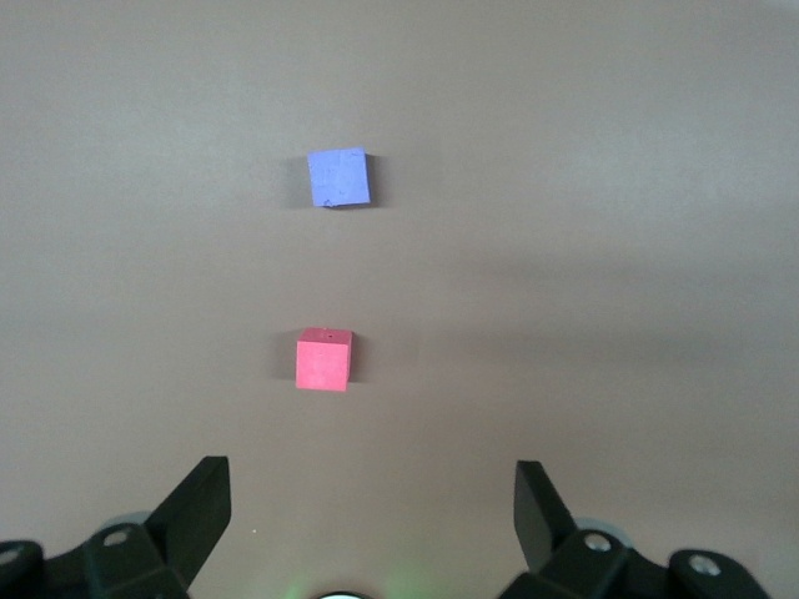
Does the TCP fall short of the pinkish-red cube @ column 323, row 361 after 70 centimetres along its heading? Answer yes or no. No
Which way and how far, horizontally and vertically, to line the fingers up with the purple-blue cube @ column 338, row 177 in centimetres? Left: 6.1 centimetres and up: 16.9 centimetres
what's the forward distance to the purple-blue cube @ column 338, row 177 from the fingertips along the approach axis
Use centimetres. 38.2 centimetres
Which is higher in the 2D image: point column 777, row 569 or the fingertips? The fingertips
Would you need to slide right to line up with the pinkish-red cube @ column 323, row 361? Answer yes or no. No
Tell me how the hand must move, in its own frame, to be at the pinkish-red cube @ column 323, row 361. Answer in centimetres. Left: 8.4 centimetres, down: 4.0 centimetres and forward: 40.4 centimetres
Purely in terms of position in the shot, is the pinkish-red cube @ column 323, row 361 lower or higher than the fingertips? Higher
